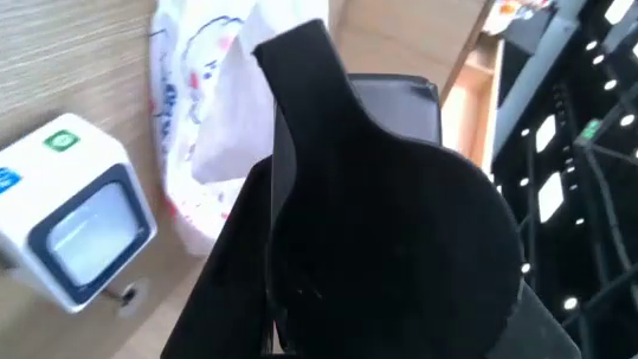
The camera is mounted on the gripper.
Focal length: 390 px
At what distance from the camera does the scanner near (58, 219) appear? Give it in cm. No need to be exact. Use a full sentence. The scanner near (58, 219) sits 23 centimetres from the camera.
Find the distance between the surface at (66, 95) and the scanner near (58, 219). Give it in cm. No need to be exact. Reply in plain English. Straight-line distance, the surface at (66, 95) to the scanner near (58, 219): 9 centimetres.
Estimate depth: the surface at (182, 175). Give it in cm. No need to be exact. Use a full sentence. Along the camera's viewing axis, the surface at (182, 175) is 36 centimetres out.
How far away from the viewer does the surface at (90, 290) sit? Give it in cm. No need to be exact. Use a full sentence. The z-distance from the camera to the surface at (90, 290) is 28 centimetres.
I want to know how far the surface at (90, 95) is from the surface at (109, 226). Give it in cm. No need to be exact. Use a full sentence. The straight-line distance between the surface at (90, 95) and the surface at (109, 226) is 10 centimetres.
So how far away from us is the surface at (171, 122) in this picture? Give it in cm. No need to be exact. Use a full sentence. From the look of it, the surface at (171, 122) is 35 centimetres from the camera.
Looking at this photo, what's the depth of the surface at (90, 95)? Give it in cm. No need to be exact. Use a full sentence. In this image, the depth of the surface at (90, 95) is roughly 29 centimetres.
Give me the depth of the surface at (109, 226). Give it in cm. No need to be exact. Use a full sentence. From the viewpoint of this photo, the surface at (109, 226) is 28 centimetres away.
